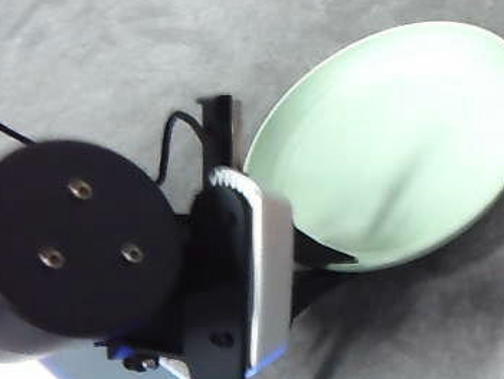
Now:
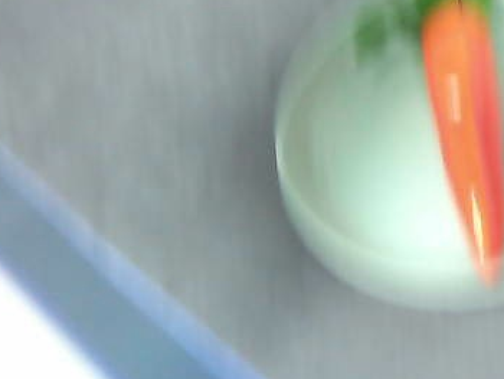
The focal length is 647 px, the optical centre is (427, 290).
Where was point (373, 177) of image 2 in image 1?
[323, 228]
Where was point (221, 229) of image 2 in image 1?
hidden
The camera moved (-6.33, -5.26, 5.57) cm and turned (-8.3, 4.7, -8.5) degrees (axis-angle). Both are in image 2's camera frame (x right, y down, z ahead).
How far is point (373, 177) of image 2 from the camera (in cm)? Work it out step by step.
In image 1: (323, 228)
Lens distortion: small
Without the rotation = (323, 228) rotated by (8.3, -4.7, 8.5) degrees = (282, 110)
Disparity in x = 282 − 373 = -91 px
Pixels from centre = 282 − 427 = -145 px
Depth = (focal length × move right − pixels from centre × move ahead) / disparity = (647 × (-6.33) − (-145) × 5.57) / (-91) = (-4095.51 − (-807.65)) / (-91) = -3287.86 / (-91) = 36.1 cm
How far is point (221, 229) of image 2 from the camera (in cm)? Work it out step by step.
In image 1: hidden, so can't triangulate
Depth by eye ≈ 36.7 cm
